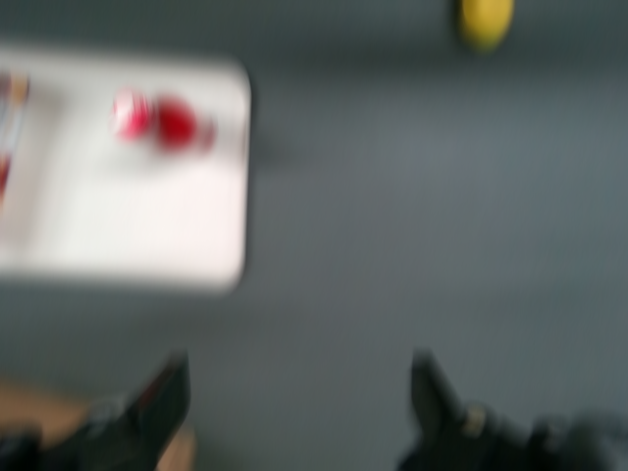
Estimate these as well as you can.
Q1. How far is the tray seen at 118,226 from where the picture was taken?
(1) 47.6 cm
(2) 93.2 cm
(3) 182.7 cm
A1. 1

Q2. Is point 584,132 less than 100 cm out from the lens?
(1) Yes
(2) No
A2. 1

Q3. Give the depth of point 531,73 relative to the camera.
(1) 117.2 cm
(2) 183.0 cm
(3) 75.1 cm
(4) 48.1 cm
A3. 4

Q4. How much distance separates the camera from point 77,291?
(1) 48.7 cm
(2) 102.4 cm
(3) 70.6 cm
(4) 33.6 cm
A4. 1

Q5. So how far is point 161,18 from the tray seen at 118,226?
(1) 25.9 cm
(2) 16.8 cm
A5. 1

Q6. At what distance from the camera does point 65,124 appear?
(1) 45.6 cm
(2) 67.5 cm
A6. 1

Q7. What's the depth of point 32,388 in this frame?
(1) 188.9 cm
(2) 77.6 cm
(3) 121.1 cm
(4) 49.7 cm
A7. 4

